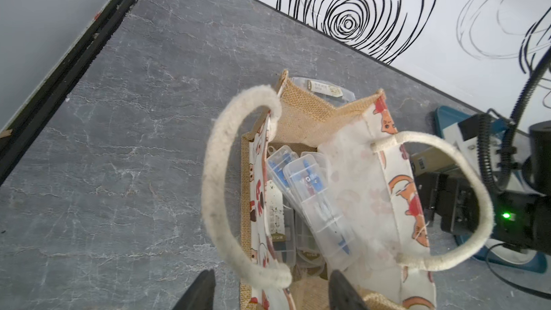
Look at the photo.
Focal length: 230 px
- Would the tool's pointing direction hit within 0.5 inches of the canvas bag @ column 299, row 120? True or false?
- false
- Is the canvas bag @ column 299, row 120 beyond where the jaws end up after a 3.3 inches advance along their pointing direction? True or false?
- true
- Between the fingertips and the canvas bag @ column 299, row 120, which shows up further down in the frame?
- the fingertips
